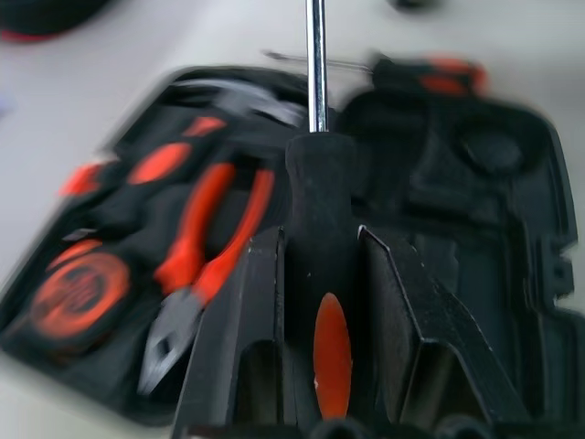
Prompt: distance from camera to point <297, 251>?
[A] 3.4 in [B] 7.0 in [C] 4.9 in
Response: [A] 3.4 in

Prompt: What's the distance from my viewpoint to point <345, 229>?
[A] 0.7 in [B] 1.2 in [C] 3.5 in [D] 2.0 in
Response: [C] 3.5 in

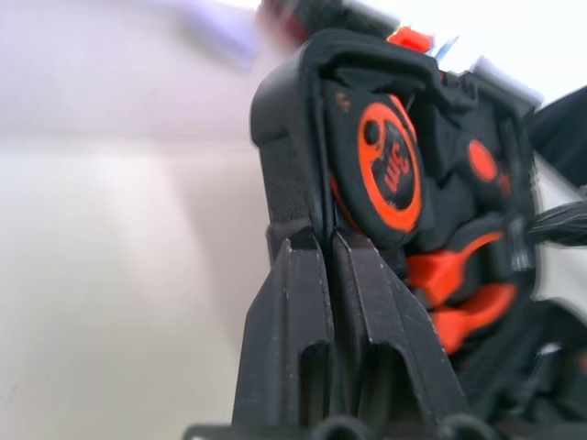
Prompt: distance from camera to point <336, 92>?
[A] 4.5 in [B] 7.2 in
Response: [A] 4.5 in

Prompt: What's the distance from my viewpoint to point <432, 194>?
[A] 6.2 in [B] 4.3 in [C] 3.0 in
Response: [A] 6.2 in

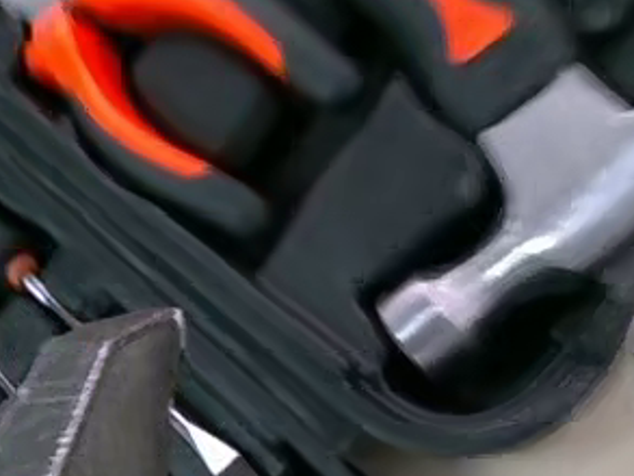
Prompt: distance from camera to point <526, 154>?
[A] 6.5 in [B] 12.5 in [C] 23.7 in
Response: [A] 6.5 in

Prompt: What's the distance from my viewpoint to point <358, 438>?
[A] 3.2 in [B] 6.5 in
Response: [B] 6.5 in

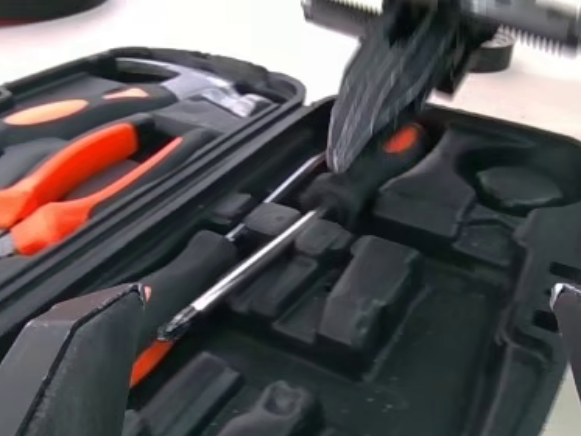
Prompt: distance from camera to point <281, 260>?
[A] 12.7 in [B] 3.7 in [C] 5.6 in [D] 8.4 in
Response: [D] 8.4 in

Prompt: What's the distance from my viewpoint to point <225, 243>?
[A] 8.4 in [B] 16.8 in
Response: [A] 8.4 in

